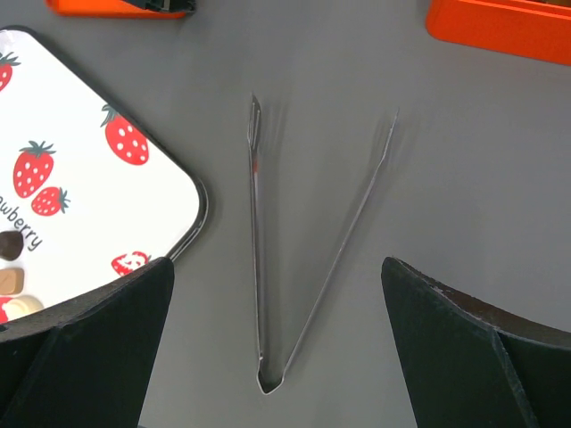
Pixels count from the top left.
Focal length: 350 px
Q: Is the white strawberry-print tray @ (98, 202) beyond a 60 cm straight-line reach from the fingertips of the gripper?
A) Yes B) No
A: B)
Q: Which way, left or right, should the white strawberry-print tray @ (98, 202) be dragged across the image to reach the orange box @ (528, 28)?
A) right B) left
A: A)
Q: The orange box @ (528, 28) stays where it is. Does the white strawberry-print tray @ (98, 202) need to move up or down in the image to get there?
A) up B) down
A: A)
